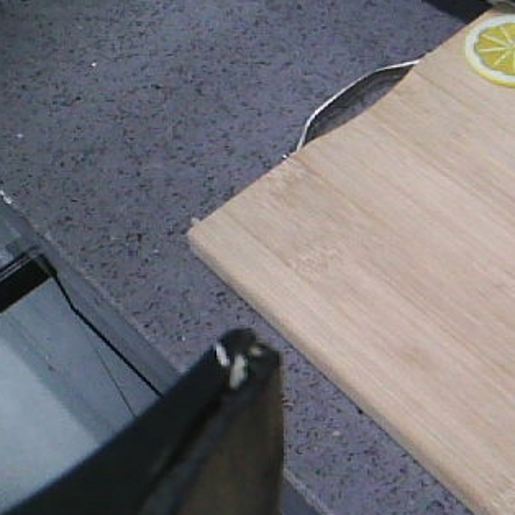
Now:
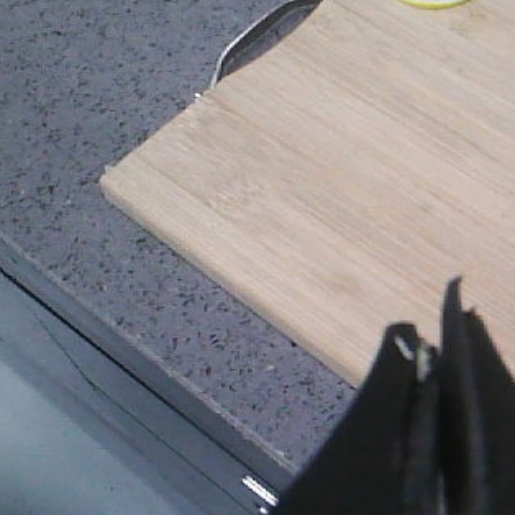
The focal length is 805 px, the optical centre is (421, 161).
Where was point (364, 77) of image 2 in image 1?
[445, 150]
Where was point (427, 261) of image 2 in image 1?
[498, 340]
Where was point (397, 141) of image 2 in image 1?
[474, 216]
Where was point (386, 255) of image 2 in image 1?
[457, 329]
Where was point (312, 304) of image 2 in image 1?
[382, 373]
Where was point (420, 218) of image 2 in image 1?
[493, 295]
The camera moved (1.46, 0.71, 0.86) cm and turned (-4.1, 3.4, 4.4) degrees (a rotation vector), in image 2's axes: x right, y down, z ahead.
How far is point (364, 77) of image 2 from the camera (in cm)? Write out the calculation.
In image 1: (445, 150)
Lens distortion: small
With the camera's turn undone = (445, 150) rotated by (4.1, -3.4, -4.4) degrees = (394, 92)
Parallax in x = 394 - 364 = 30 px
Pixels from centre = 394 - 421 = -27 px
Depth = (focal length · move right - pixels from centre · move ahead) / parallax = (805 · 1.46 - (-27) · 0.86) / 30 = (1175.3 - (-23.22)) / 30 = 1198.52 / 30 = 40.0 cm
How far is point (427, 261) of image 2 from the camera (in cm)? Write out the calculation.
In image 1: (498, 340)
Lens distortion: small
With the camera's turn undone = (498, 340) rotated by (4.1, -3.4, -4.4) degrees = (460, 275)
Parallax in x = 460 - 427 = 33 px
Pixels from centre = 460 - 421 = 39 px
Depth = (focal length · move right - pixels from centre · move ahead) / parallax = (805 · 1.46 - 39 · 0.86) / 33 = (1175.3 - 33.54) / 33 = 1141.76 / 33 = 34.6 cm
